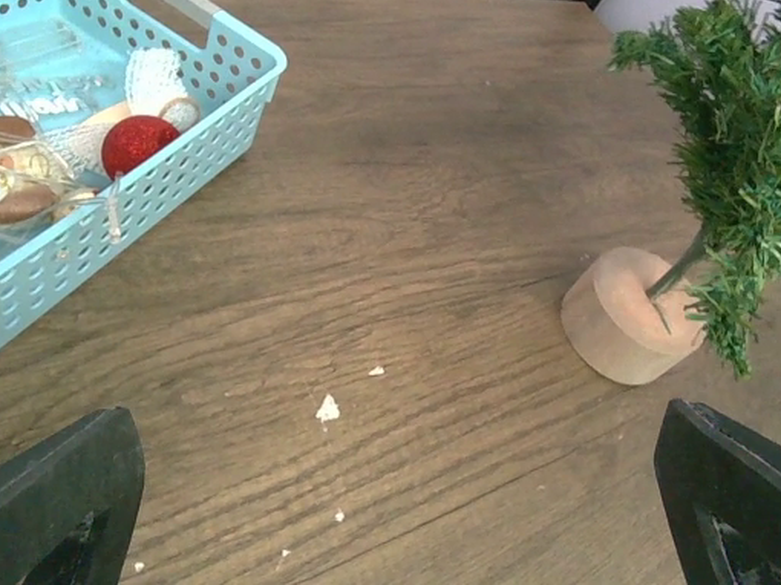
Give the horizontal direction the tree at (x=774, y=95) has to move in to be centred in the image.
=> Left
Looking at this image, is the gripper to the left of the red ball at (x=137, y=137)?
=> Nope
